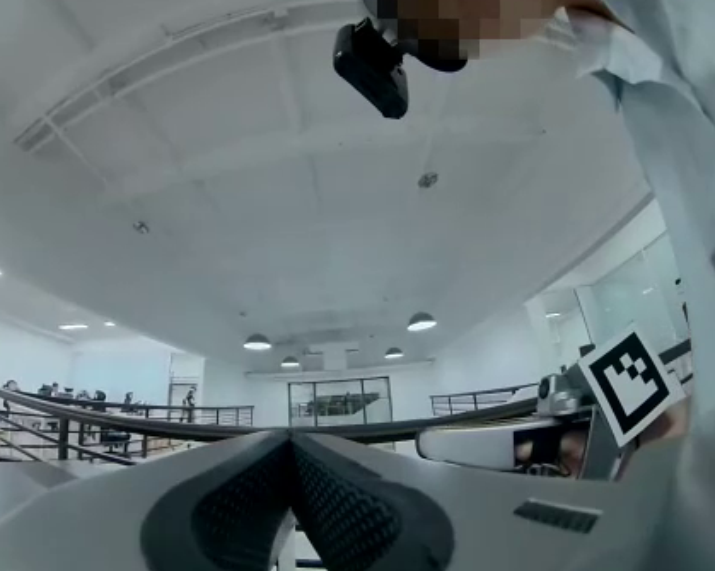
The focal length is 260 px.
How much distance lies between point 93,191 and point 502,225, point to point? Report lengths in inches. around 246.6 inches
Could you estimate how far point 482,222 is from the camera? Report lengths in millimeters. around 4407 millimeters
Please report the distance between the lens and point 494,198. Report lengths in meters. around 3.891 meters
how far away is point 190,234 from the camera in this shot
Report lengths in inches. around 137.4 inches
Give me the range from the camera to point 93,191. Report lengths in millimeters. around 2168 millimeters
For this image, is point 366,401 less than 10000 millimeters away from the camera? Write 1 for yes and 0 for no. 1
